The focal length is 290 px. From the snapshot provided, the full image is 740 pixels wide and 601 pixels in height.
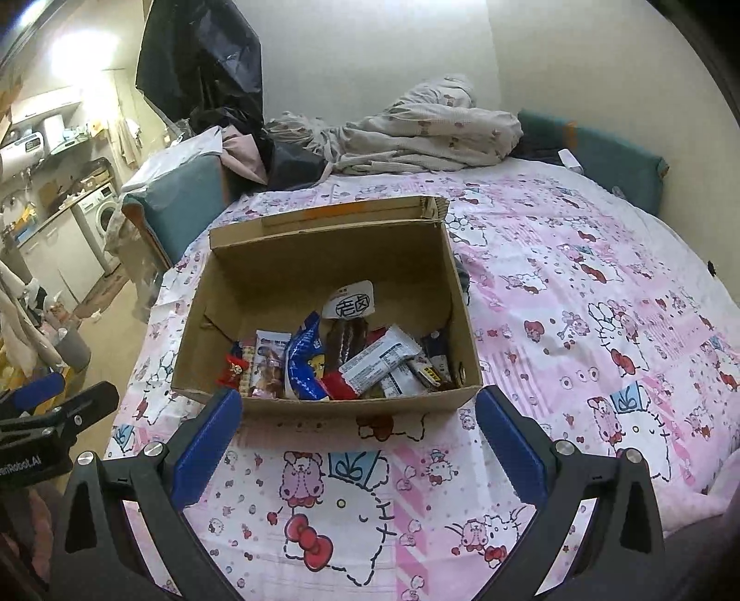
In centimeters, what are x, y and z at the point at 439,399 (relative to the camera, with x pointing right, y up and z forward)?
(6.6, -7.4, 21.7)

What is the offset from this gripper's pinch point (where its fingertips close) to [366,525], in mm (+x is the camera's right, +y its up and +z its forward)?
(6, -157, 69)

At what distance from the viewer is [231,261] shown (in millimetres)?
336

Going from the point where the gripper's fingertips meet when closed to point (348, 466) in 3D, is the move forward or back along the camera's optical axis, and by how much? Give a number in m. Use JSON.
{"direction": "forward", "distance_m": 0.119}

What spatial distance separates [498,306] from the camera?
35.5 centimetres

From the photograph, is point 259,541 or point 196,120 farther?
point 196,120

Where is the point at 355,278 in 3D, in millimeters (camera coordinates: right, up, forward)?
(-3, 38, 369)

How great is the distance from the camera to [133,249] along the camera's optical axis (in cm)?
71.3

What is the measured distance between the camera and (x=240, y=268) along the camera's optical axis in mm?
348

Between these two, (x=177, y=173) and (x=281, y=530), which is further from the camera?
(x=177, y=173)

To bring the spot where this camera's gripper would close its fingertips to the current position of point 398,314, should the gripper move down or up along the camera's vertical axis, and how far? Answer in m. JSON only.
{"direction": "up", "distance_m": 0.028}

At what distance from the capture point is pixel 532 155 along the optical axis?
953mm

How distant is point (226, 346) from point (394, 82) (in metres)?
1.666

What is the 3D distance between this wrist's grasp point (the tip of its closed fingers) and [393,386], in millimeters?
159

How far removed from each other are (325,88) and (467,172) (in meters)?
1.057

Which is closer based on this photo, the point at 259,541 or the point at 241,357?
the point at 259,541

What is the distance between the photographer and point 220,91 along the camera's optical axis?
31.96 inches

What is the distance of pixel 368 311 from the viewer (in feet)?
1.105

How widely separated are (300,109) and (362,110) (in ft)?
1.179

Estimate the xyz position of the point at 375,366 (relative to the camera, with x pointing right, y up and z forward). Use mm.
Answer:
(17, -59, 281)

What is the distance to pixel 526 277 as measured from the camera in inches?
15.42

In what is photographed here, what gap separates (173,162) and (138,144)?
8.199 feet

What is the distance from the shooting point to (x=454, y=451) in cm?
24.1

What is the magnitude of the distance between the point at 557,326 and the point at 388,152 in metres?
0.849

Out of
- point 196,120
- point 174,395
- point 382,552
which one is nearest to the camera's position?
point 382,552

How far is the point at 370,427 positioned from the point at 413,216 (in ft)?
1.118

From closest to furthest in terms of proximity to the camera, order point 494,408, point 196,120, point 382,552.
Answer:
point 494,408 < point 382,552 < point 196,120
